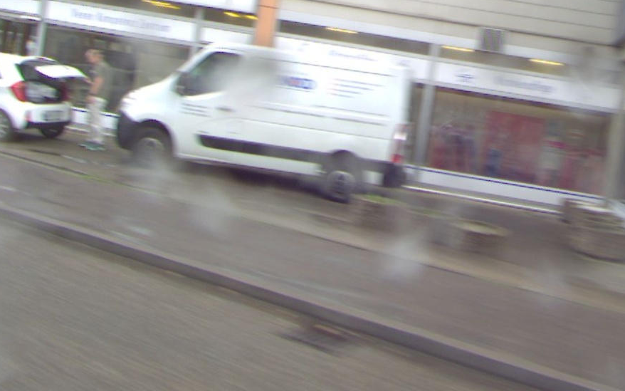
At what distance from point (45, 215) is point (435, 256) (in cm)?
414

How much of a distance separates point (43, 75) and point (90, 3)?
211 centimetres

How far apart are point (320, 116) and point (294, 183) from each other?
187 centimetres

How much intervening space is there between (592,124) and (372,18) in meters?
5.23

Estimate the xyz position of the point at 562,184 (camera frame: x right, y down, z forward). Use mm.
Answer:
(5170, -181, 13986)

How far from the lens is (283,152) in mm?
11598

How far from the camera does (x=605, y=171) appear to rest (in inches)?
525

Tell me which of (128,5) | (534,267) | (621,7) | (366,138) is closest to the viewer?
(534,267)

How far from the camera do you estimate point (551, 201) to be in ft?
44.4

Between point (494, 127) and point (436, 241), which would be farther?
point (494, 127)

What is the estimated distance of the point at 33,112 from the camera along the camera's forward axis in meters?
13.3

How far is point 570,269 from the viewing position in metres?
8.48

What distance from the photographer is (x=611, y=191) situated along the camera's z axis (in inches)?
518

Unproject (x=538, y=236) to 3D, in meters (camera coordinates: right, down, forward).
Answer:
(3.65, 0.65, 11.03)

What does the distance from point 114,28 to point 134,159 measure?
15.0ft

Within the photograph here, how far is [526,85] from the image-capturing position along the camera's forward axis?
13.4 metres

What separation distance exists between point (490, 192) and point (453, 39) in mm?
3071

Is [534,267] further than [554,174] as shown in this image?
No

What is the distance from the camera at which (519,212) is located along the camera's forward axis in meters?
13.3

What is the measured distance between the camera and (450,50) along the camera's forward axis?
563 inches

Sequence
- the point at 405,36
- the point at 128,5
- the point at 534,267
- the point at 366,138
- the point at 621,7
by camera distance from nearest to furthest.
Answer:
the point at 534,267 → the point at 366,138 → the point at 621,7 → the point at 405,36 → the point at 128,5

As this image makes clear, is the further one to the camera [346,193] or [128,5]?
[128,5]

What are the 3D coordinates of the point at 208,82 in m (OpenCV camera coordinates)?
(-1.65, -1.79, 11.82)
